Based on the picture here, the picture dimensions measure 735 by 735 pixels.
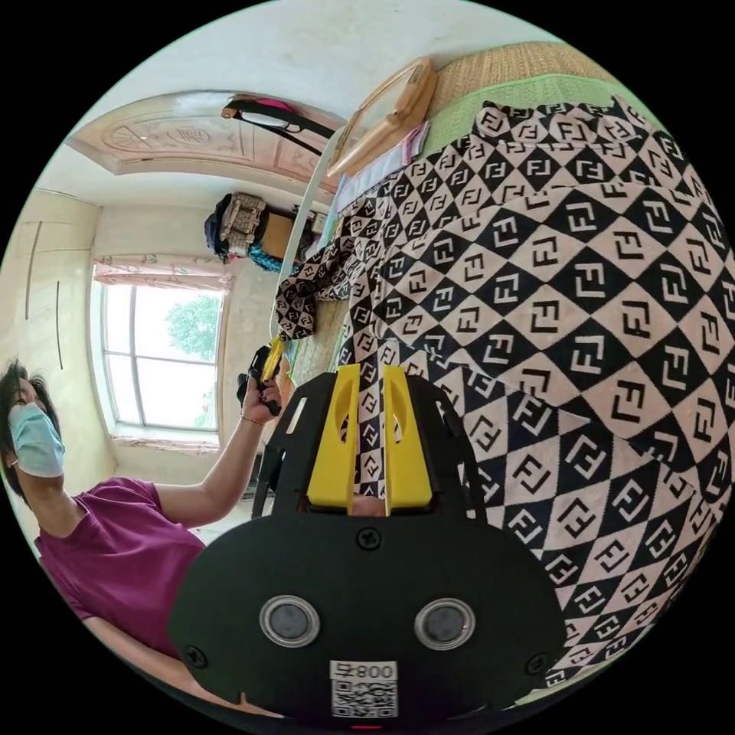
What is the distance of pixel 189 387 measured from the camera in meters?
2.843

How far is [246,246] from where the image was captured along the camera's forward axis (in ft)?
5.434

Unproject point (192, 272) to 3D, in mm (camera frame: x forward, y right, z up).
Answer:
(2030, -2314, 1318)

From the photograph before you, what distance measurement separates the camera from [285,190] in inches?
53.09

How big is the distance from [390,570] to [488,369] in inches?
7.24

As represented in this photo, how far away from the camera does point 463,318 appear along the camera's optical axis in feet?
0.691

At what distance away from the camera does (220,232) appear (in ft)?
4.629

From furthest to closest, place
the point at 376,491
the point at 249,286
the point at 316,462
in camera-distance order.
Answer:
the point at 249,286, the point at 376,491, the point at 316,462

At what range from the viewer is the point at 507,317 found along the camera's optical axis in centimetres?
17.2

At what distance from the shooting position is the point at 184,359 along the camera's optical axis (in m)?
2.647

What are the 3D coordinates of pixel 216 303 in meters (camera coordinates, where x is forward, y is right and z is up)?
(2.523, -2.223, 1.024)

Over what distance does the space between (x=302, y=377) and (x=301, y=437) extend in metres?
0.646

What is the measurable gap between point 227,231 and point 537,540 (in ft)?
7.915

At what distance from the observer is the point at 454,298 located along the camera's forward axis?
0.223 m

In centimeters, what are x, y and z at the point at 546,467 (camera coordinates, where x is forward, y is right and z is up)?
(13.8, 14.5, -7.6)

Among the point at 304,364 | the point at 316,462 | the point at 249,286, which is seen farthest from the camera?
the point at 249,286

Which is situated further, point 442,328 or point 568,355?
point 442,328

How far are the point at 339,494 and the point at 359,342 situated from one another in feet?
1.057

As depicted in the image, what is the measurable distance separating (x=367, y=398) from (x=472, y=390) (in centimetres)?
17.7

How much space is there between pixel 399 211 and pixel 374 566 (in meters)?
0.428

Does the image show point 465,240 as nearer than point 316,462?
No

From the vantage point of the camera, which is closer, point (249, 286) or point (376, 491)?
point (376, 491)

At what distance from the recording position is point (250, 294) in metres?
2.570
